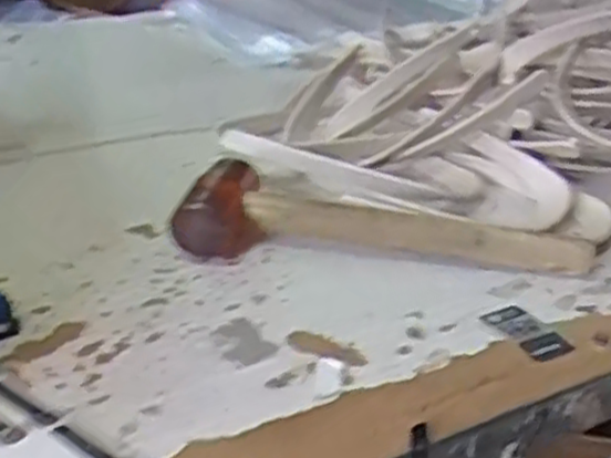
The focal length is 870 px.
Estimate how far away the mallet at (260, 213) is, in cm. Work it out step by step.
Edge pixels: (178, 204), (605, 245)
Actual size ≈ 30.9 cm
Apparent size = sqrt((605 - 178)^2 + (245 - 204)^2) = 429 px
Depth = focal length * actual size / apparent size = 870 * 30.9 / 429 = 62.7 cm
